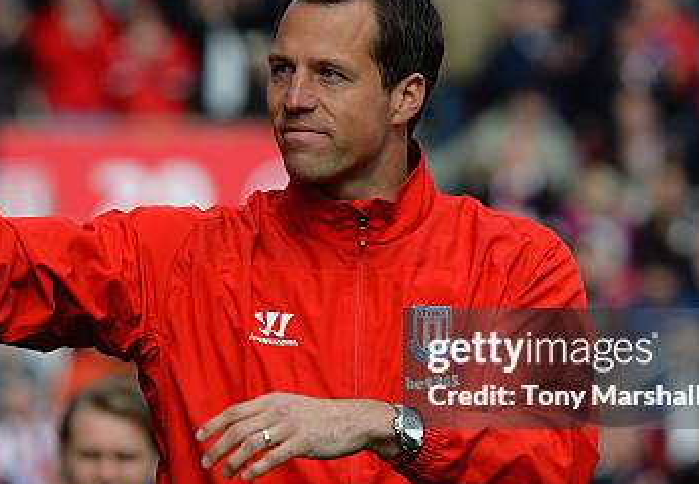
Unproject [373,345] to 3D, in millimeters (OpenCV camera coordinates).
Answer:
(40, 170, 9267)

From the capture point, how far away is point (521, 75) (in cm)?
3229

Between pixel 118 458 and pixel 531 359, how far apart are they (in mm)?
4108

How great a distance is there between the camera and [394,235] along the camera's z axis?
31.2ft

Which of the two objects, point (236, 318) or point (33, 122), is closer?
point (236, 318)

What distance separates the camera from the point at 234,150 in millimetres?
29057

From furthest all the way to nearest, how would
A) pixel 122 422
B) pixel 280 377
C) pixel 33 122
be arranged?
1. pixel 33 122
2. pixel 122 422
3. pixel 280 377

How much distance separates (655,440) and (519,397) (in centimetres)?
1544

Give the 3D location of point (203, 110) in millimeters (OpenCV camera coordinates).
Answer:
(-818, -738, 31632)

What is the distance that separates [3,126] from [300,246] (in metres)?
20.4

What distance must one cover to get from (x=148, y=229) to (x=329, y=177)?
412mm

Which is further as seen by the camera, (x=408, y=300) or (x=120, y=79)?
(x=120, y=79)

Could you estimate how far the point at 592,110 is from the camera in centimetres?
3205

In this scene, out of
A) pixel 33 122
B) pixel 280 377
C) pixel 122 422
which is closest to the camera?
pixel 280 377

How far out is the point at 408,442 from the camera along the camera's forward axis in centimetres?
871

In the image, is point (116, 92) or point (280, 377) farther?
point (116, 92)

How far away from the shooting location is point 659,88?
106 ft

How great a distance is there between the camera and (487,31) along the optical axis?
110ft

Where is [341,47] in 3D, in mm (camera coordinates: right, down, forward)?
(-14, -327, 9476)

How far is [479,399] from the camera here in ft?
29.7

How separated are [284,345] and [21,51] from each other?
890 inches

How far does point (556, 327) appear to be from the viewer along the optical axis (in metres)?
9.40

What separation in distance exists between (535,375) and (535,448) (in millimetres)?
331
